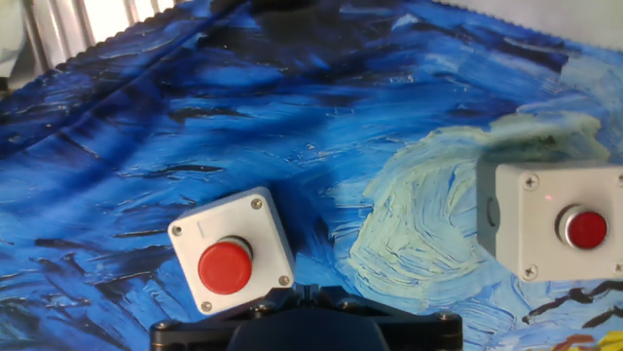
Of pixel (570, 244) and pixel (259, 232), pixel (570, 244) is higher.
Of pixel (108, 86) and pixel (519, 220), pixel (519, 220) is higher.
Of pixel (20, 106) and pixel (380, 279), pixel (380, 279) is lower.
